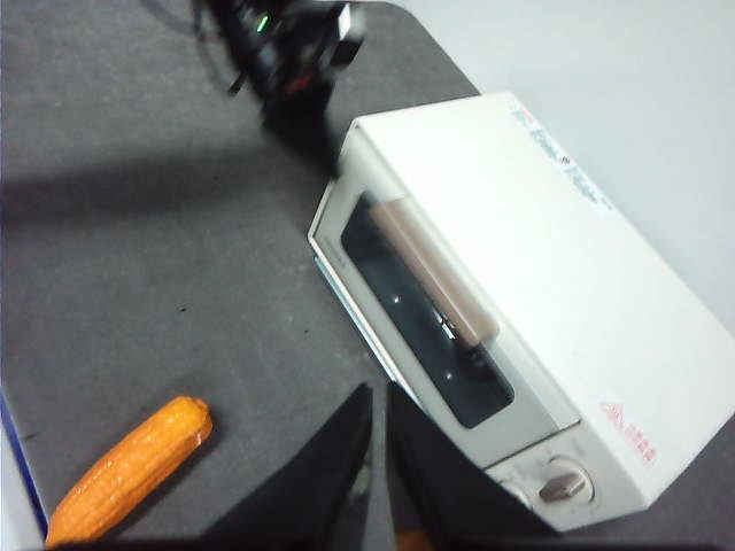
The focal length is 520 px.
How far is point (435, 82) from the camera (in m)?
0.891
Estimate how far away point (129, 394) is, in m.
0.444
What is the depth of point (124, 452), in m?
0.383
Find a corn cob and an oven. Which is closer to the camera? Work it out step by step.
Corn cob: at (132, 465), depth ≈ 37.9 cm
Oven: at (505, 230), depth ≈ 42.0 cm
Depths: 37.9 < 42.0
Closer: corn cob
